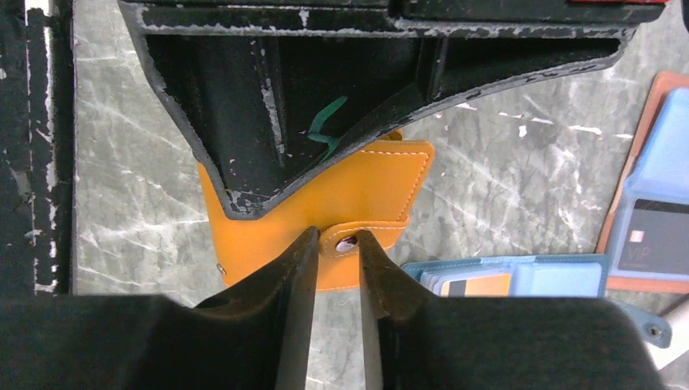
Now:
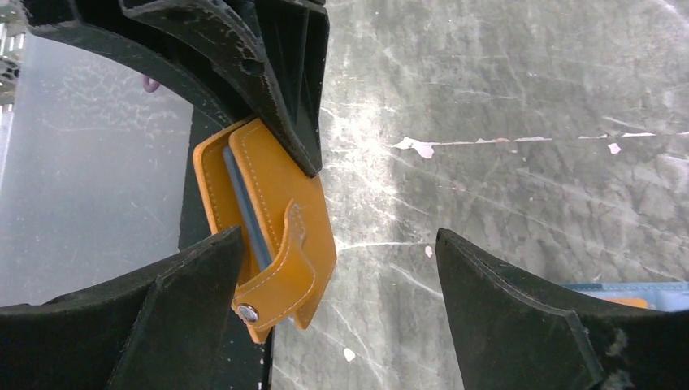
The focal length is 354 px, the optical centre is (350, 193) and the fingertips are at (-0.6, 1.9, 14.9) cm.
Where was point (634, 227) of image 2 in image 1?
[515, 208]
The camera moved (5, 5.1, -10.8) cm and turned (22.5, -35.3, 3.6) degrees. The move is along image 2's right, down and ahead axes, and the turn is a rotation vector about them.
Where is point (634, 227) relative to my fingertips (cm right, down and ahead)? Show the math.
Match in image 1: (515, 208)
Lens distortion: small
Corrected for the turn = (515, 208) rotated by (-22.5, 35.3, -3.6) degrees = (1064, 417)
Shift in x = 1064 - 634 = 430 px
Pixels from centre = 1064 - 350 = 714 px
Depth = (focal length * move right - pixels from centre * move ahead) / shift = (354 * 5 - 714 * (-10.8)) / 430 = (1770 - (-7711.2)) / 430 = 9481.2 / 430 = 22.0 cm
Right of the camera: about 17.9 cm
Down from the camera: about 2.1 cm
From the fingertips = (right, down, depth) - fingertips = (17.9, 2.1, 22.0) - (-0.6, 1.9, 14.9) = (18.5, 0.2, 7.1) cm
Between the fingers? no
